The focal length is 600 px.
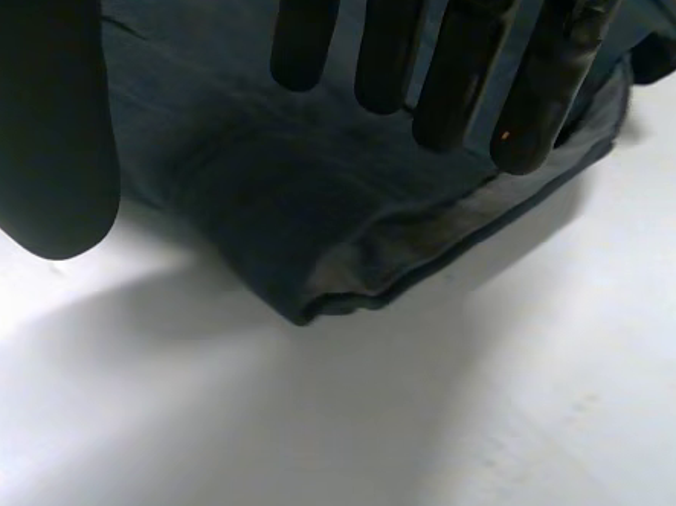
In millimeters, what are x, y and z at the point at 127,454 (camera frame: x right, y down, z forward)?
(-45, 43, 129)

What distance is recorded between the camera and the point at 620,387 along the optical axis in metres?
0.187

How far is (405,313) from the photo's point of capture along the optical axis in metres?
0.181

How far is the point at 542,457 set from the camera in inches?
6.30

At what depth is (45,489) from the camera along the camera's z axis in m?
0.120

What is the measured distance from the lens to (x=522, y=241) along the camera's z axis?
0.226 meters

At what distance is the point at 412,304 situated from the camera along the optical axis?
0.185 m

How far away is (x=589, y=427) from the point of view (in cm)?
17.2

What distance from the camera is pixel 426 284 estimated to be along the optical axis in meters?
0.193

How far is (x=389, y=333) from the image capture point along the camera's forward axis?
0.174m

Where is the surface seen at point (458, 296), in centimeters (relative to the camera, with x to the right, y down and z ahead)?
(3.8, 1.4, 19.4)

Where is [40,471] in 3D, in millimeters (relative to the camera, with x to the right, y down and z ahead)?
(-61, 45, 122)
